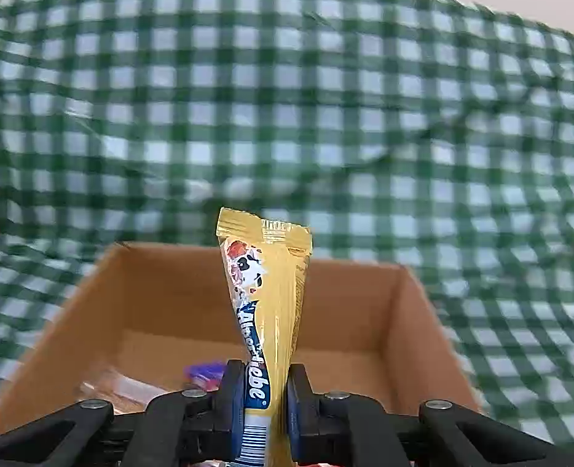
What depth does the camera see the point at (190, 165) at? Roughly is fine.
About 66 centimetres

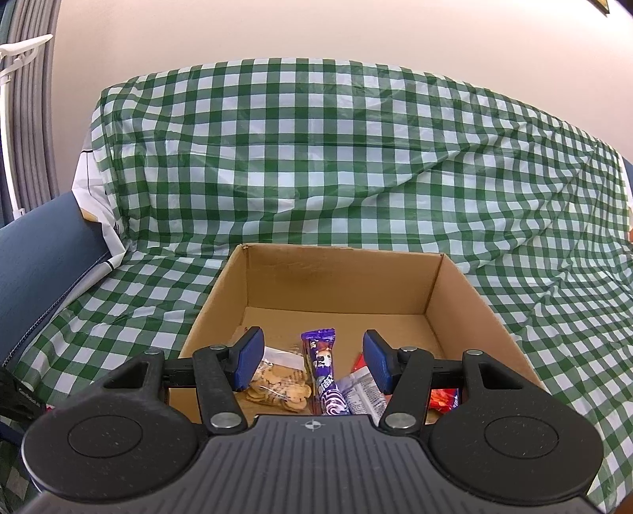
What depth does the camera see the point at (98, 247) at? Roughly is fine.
About 49 centimetres

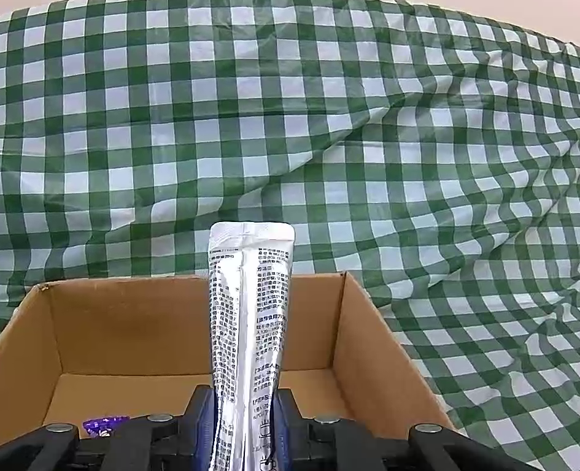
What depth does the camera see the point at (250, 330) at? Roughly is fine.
About 12 centimetres

